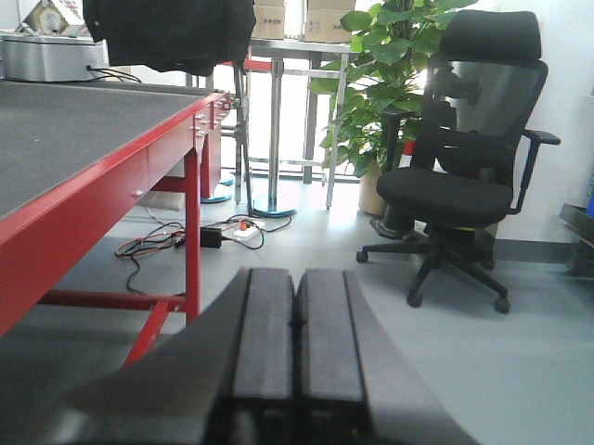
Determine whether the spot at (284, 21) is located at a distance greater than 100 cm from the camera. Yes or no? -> yes
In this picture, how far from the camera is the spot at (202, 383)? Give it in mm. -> 71 mm
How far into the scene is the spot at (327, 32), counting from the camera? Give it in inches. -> 98.2 in
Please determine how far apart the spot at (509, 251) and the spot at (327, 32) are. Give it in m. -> 1.473 m
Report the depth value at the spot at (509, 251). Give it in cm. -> 223.3 cm
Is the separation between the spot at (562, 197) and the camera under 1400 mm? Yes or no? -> no
